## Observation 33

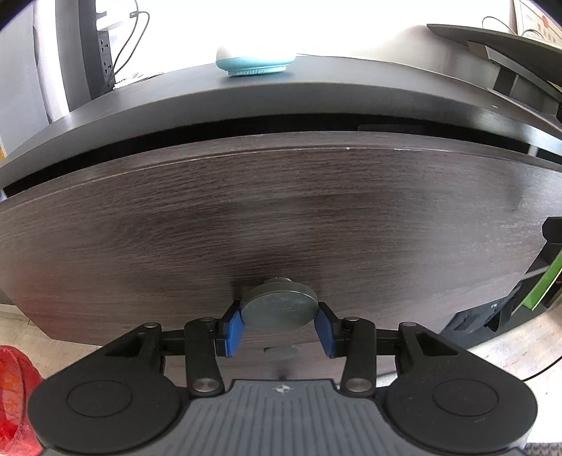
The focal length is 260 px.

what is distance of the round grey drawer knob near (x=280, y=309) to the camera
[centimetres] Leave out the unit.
12.8

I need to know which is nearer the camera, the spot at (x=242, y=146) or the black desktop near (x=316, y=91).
spot at (x=242, y=146)

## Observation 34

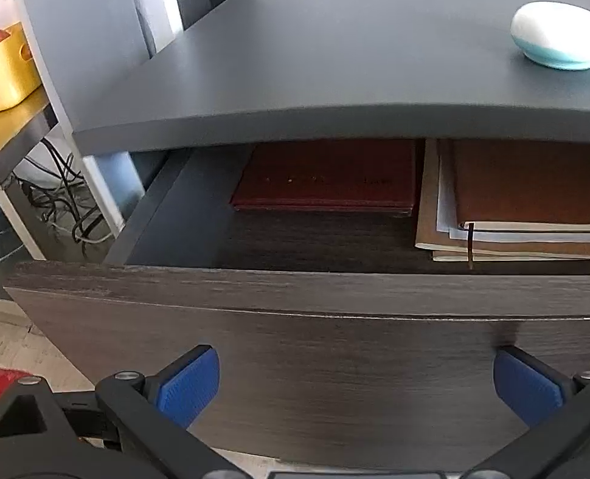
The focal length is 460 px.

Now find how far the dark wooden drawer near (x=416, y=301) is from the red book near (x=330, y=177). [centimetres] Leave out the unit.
25.0

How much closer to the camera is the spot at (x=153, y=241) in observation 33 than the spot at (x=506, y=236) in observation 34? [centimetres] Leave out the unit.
17.2

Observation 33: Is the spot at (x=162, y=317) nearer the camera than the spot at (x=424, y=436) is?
no

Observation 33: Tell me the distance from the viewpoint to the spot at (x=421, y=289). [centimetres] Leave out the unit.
15.5

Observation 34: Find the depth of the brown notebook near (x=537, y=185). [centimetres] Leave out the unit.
30.6

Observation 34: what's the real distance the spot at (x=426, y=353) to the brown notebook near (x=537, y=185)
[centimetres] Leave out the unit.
23.7

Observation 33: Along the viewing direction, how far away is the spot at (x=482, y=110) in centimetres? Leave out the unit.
12.6

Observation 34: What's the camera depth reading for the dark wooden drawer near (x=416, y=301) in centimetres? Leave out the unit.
12.6

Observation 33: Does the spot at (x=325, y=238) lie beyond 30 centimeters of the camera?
no

